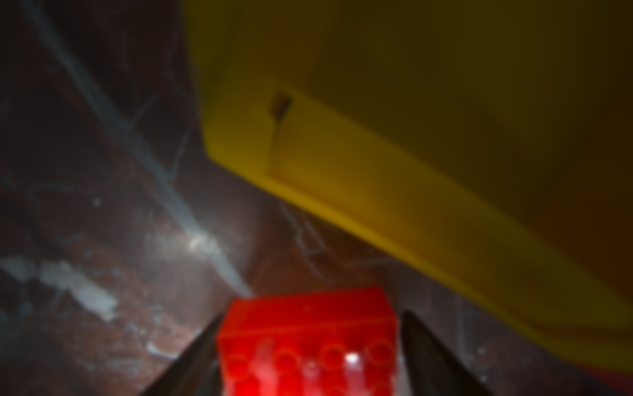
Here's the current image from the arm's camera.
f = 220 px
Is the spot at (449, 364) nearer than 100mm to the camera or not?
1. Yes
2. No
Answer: 1.
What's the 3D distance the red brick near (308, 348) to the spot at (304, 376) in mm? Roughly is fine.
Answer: 10mm
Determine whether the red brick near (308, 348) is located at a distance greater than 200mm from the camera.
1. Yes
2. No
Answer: 2.
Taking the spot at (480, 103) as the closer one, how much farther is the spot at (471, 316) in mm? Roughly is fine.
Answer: 21mm
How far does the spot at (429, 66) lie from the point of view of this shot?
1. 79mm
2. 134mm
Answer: 1.
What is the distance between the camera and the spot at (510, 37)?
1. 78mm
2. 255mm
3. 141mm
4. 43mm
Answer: 1.
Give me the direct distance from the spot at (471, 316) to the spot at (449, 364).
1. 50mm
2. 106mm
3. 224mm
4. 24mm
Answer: 1.
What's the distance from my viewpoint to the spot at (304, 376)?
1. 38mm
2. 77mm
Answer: 2.
